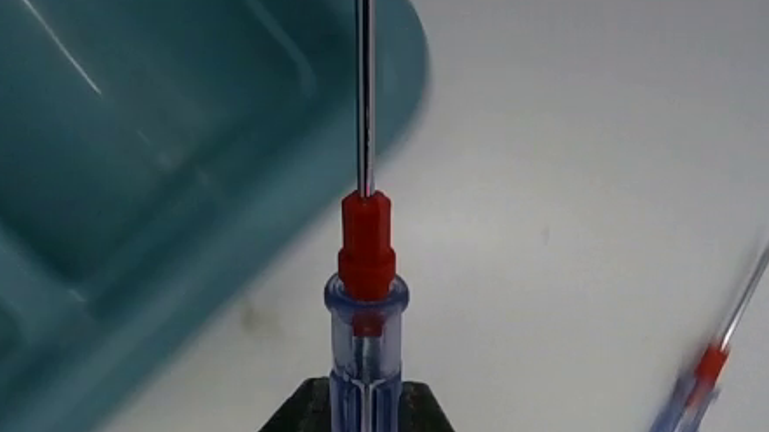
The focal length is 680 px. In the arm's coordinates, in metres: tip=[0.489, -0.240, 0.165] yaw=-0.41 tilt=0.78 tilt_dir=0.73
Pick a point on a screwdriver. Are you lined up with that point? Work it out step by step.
Screwdriver: at (675, 431)
Spot straight below the gripper: (362, 396)
Offset right in the picture ≈ 0.217 m
Offset up in the picture ≈ -0.079 m
Picture right, in the arm's axes = (cos(yaw), sin(yaw)) = (cos(-0.41), sin(-0.41)) = (0.917, -0.399)
Picture up, in the arm's axes = (-sin(yaw), cos(yaw)) = (0.399, 0.917)
Move = offset right · picture right + offset up · picture up = 0.217 · (0.917, -0.399) + (-0.079) · (0.399, 0.917) = (0.167, -0.159) m
Goal = tip + move = (0.489, -0.240) + (0.167, -0.159) = (0.656, -0.399) m
Length of the move = √(0.167² + (-0.159)²) = 0.231 m
Lined up (within 0.02 m)? 0.231 ≥ 0.02, so no
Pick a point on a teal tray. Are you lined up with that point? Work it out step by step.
Teal tray: at (98, 82)
Spot straight below the gripper: (362, 396)
Offset right in the picture ≈ -0.049 m
Offset up in the picture ≈ 0.080 m
Picture right, in the arm's axes = (cos(yaw), sin(yaw)) = (cos(-0.41), sin(-0.41)) = (0.917, -0.399)
Picture up, in the arm's axes = (-sin(yaw), cos(yaw)) = (0.399, 0.917)
Move = offset right · picture right + offset up · picture up = -0.049 · (0.917, -0.399) + 0.080 · (0.399, 0.917) = (-0.013, 0.093) m
Goal = tip + move = (0.489, -0.240) + (-0.013, 0.093) = (0.476, -0.147) m
Length of the move = √((-0.013)² + 0.093²) = 0.094 m
Lined up (within 0.02 m)? 0.094 ≥ 0.02, so no
